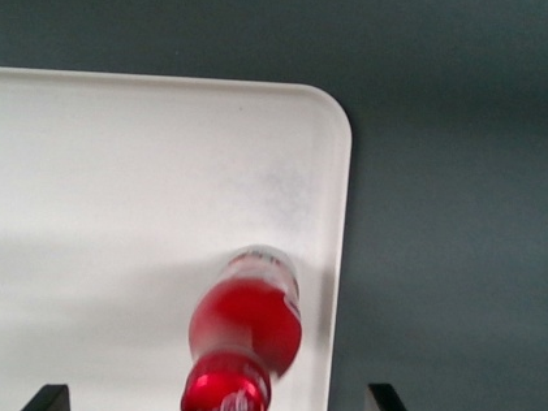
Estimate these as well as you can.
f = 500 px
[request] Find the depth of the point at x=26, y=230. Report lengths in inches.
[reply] 13.0 in
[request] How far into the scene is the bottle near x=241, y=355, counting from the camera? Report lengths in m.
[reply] 0.162 m
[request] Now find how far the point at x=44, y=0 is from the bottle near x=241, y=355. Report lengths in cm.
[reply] 28.0 cm
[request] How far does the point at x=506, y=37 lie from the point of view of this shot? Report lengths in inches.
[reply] 12.8 in
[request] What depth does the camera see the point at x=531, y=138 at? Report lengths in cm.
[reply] 32.8 cm
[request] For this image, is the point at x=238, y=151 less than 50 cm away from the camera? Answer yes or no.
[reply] Yes
